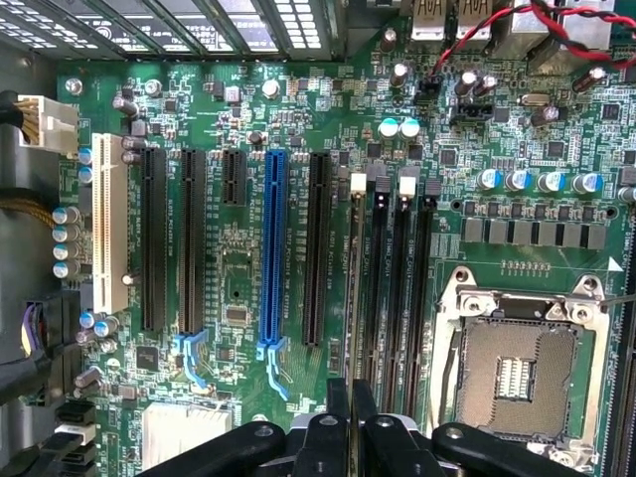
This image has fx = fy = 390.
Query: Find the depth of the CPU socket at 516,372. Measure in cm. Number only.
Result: 18
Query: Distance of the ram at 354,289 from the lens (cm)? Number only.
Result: 19
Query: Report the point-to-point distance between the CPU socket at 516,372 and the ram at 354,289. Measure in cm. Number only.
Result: 9
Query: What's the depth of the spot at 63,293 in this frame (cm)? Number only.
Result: 20
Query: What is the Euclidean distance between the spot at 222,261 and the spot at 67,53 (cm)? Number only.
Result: 12
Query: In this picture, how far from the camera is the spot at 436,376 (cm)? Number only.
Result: 19
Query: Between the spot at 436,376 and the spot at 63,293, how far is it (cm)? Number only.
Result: 19
